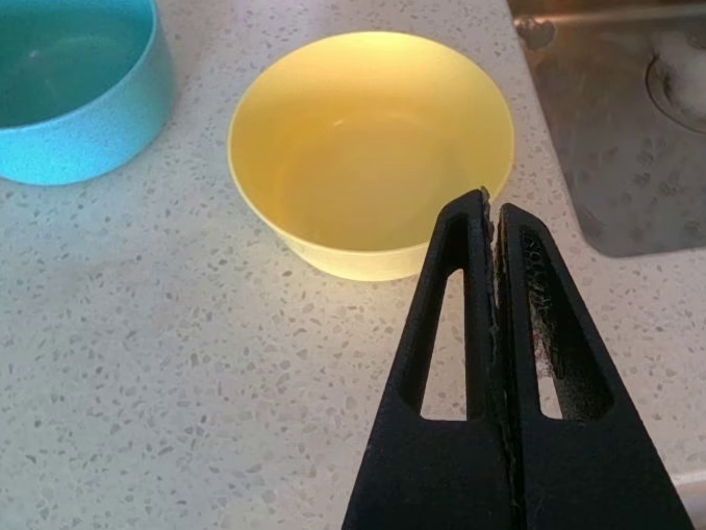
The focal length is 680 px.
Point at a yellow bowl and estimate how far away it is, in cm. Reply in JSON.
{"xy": [370, 150], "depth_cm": 33.4}
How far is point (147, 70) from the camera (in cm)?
31.2
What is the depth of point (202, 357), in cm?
28.3
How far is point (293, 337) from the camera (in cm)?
28.8
